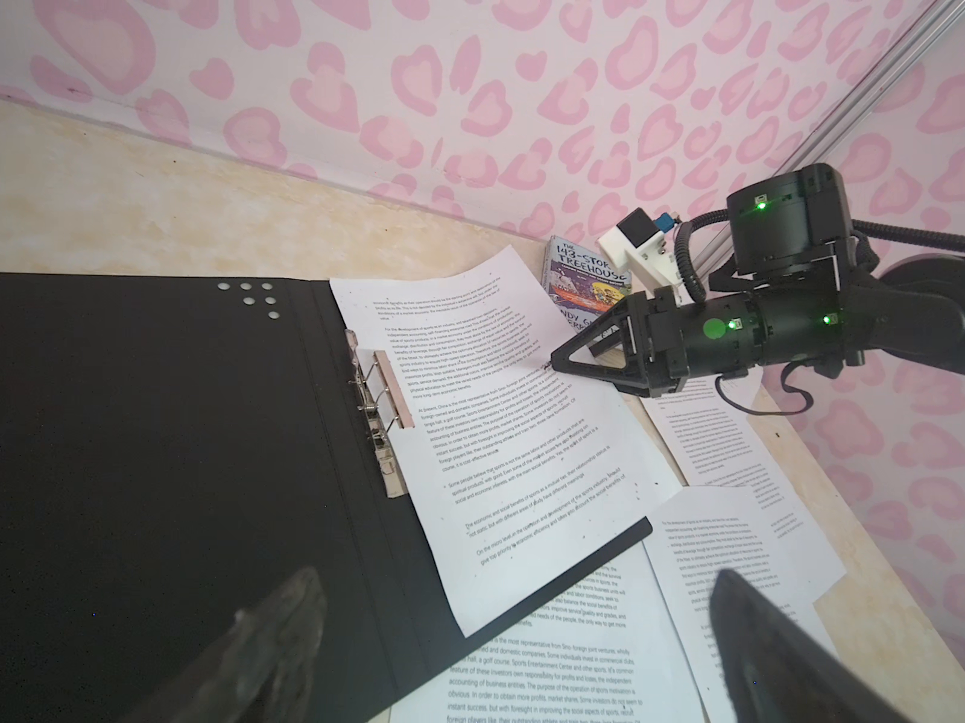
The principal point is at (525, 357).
Locate the folder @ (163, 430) relative to the gripper fingertips. Express the answer as x, y, z in centimetres on the camera axes x right, y down, z forward. -> [-21.0, -1.2, 15.1]
